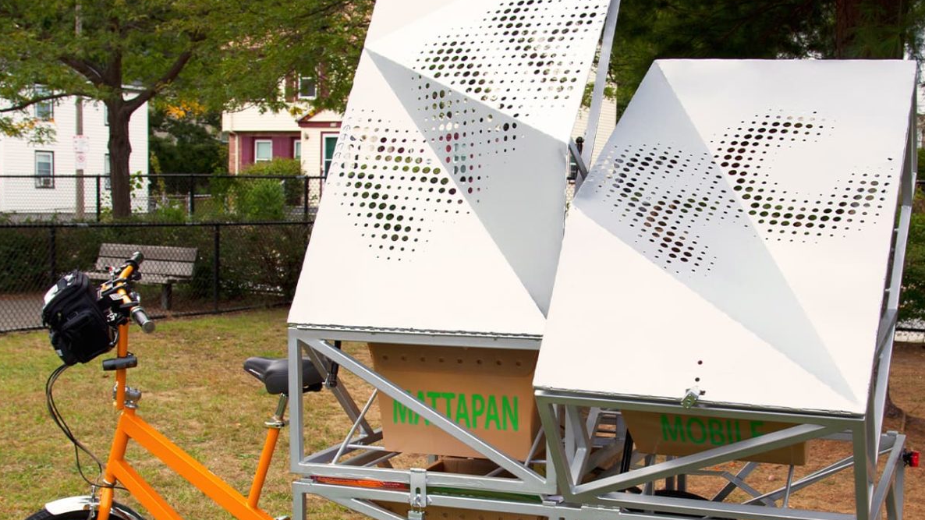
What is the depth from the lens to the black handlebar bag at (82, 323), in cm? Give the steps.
Edges: (58, 279), (91, 360)
Physical size across the line of sight ≈ 30.0 cm
Apparent size = √((91 − 58)² + (360 − 279)²) = 87 px
Focal length ≈ 1160 px
Depth = focal length × physical size / apparent size = 1160 × 30.0 / 87 = 400.0 cm
